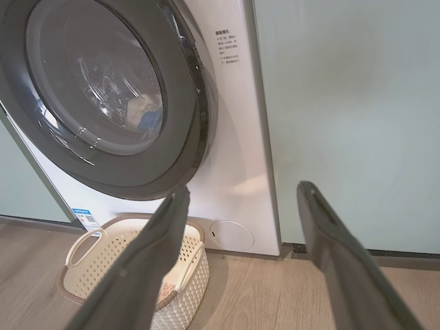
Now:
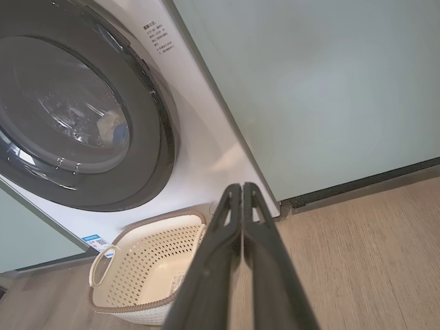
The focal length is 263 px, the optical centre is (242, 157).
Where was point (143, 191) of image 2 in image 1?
[151, 186]
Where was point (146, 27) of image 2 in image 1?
[218, 32]
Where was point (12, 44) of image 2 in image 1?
[75, 2]
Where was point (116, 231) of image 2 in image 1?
[110, 215]
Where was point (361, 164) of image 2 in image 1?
[380, 235]
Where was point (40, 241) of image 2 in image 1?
[28, 197]
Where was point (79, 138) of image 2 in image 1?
[104, 110]
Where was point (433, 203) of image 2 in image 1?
[439, 298]
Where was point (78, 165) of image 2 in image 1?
[98, 140]
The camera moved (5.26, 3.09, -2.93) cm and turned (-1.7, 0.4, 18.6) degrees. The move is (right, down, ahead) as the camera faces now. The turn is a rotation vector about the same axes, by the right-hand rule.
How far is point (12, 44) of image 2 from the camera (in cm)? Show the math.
Match in image 1: (75, 2)
Lens distortion: too large to triangulate
Estimated depth ≈ 42.2 cm
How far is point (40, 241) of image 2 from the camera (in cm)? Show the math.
Match in image 1: (28, 197)
Lens distortion: too large to triangulate
Estimated depth ≈ 78.9 cm
